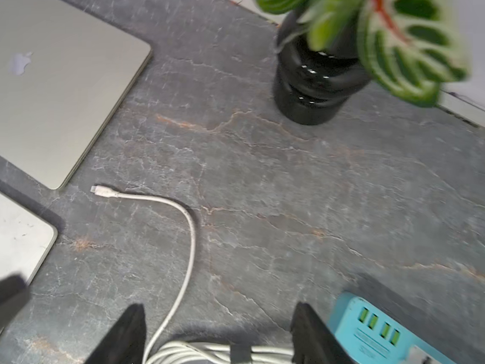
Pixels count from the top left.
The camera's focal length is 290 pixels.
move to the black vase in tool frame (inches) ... right by 3.7, then up by 1.3, then forward by 8.3
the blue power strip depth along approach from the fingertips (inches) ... 4.2
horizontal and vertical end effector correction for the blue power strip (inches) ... right by 5.8, then down by 6.6
